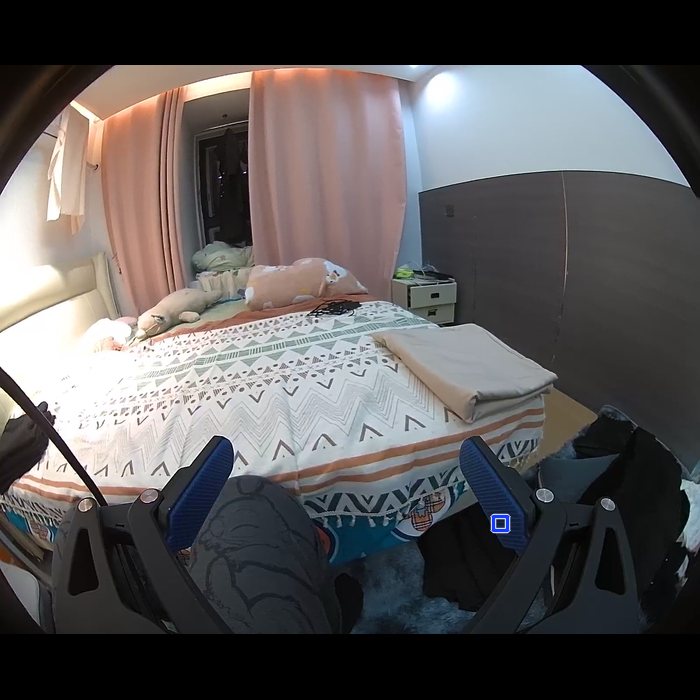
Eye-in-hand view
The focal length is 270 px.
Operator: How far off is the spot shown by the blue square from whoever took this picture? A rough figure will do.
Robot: 8 cm
